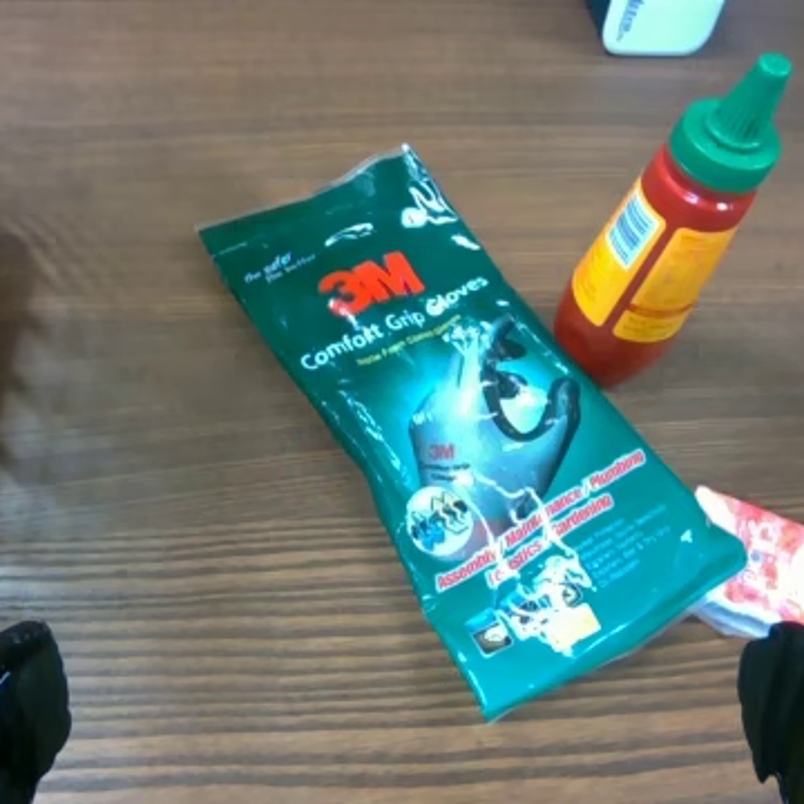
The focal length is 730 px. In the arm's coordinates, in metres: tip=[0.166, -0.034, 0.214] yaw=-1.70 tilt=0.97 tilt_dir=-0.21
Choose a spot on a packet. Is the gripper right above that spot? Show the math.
Packet: at (563, 550)
Going straight down, the gripper lands at: (345, 760)
Error right in the image ≈ 0.090 m
Error up in the image ≈ 0.083 m
Image right, in the arm's axes = (cos(yaw), sin(yaw)) = (cos(-1.70), sin(-1.70)) = (-0.129, -0.992)
Image up, in the arm's axes = (-sin(yaw), cos(yaw)) = (0.992, -0.129)
Move = error right × image right + error up × image up = 0.090 × (-0.129, -0.992) + 0.083 × (0.992, -0.129) = (0.071, -0.100) m
New position = tip + move = (0.166, -0.034) + (0.071, -0.100) = (0.237, -0.134) m
Distance to move = √(0.071² + (-0.100)²) = 0.123 m
Lined up (within 0.02 m)? 0.123 ≥ 0.02, so no
